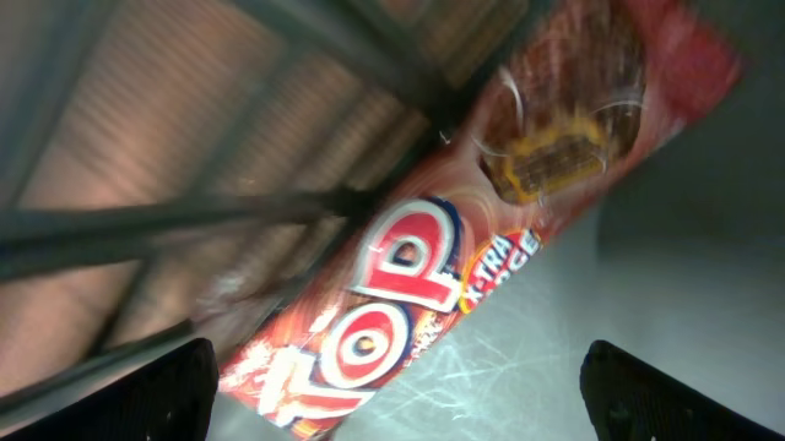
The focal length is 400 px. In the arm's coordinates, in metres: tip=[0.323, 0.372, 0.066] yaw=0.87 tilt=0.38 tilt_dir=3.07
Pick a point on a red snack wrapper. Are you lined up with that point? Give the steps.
Red snack wrapper: at (622, 71)
Spot straight below the gripper: (411, 323)
Offset right in the picture ≈ 0.051 m
Offset up in the picture ≈ 0.071 m
Picture right, in the arm's axes = (cos(yaw), sin(yaw)) = (cos(0.87), sin(0.87)) = (0.645, 0.764)
Picture up, in the arm's axes = (-sin(yaw), cos(yaw)) = (-0.764, 0.645)
Move = offset right · picture right + offset up · picture up = 0.051 · (0.645, 0.764) + 0.071 · (-0.764, 0.645) = (-0.021, 0.085) m
Goal = tip + move = (0.323, 0.372) + (-0.021, 0.085) = (0.302, 0.457) m
Distance to move = √((-0.021)² + 0.085²) = 0.088 m
Lined up (within 0.02 m)? 0.088 ≥ 0.02, so no
